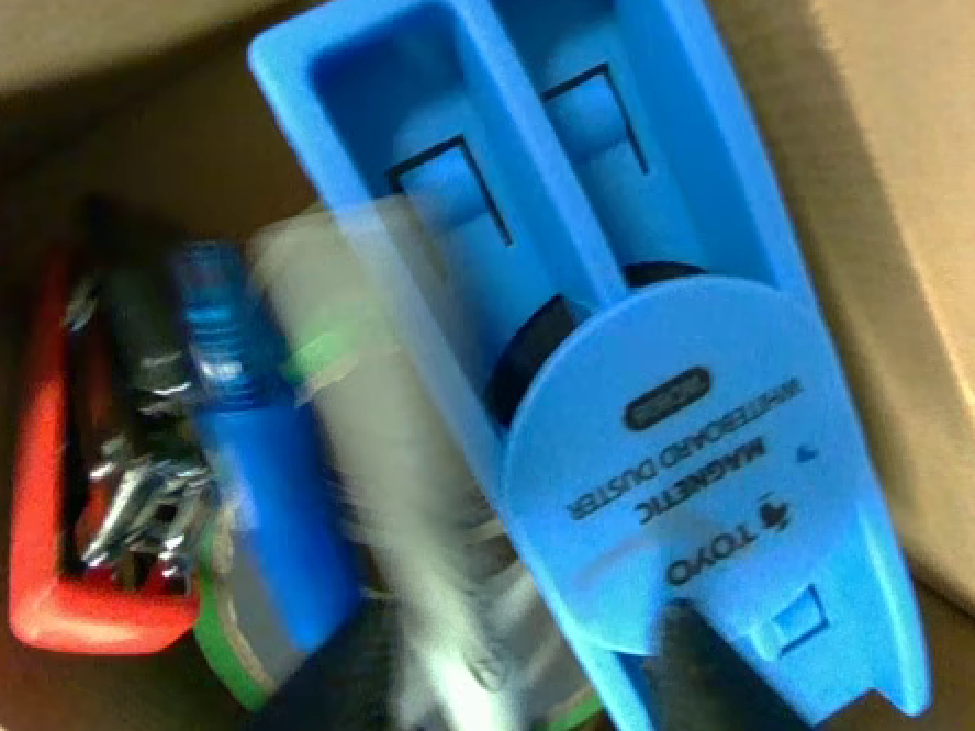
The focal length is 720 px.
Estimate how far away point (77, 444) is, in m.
0.099
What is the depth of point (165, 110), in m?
0.157
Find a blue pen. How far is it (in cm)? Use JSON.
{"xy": [258, 431], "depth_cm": 8.2}
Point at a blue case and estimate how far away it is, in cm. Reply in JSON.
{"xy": [530, 104], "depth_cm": 8.4}
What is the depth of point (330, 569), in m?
0.089
